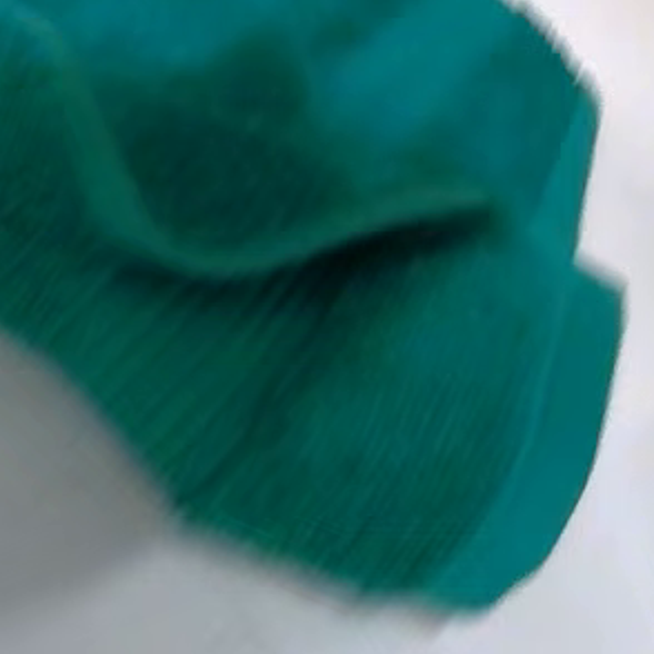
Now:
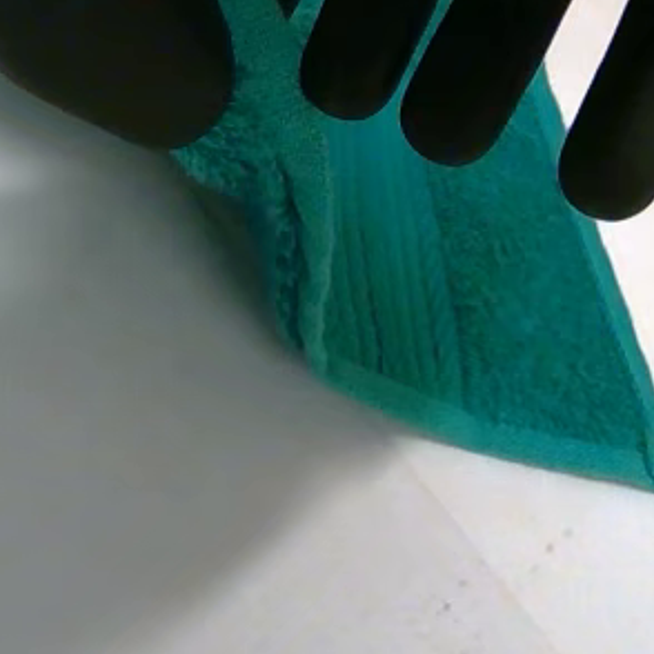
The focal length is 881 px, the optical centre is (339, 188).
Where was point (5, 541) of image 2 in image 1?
out of view
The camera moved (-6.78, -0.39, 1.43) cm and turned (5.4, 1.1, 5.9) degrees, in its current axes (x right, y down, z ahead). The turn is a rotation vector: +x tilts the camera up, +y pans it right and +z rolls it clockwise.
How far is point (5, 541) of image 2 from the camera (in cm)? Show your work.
Same point in image 1: out of view, so can't triangulate
Depth by eye ≈ 13.0 cm
